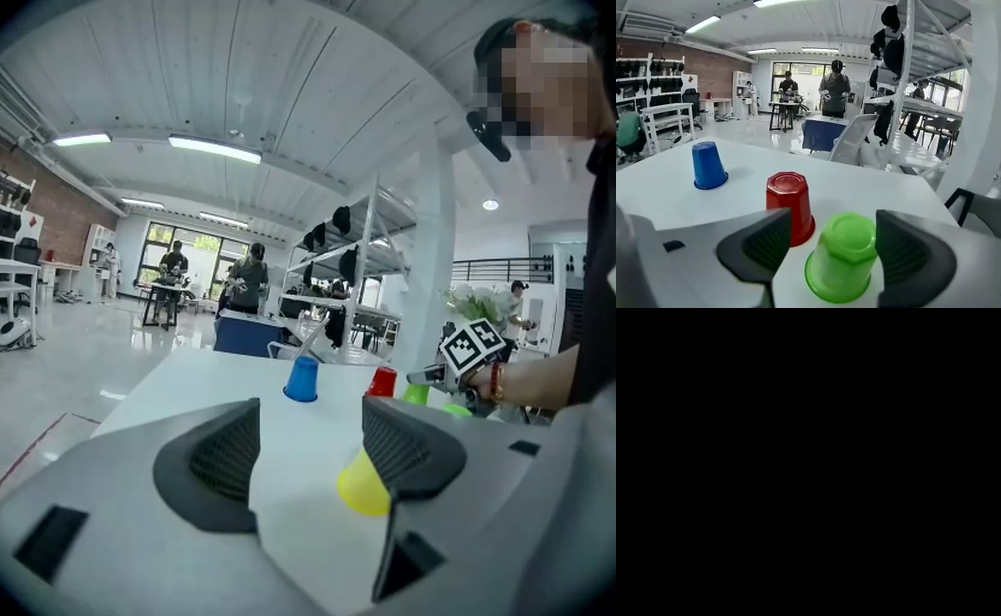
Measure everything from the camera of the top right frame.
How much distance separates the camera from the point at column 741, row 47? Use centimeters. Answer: 413.1
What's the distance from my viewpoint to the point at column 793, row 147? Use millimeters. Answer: 2665
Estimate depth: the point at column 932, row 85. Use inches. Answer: 136.5
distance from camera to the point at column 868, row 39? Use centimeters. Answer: 277.8
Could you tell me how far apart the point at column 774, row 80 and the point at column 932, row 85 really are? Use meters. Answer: 6.435
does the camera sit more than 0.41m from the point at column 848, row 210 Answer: no
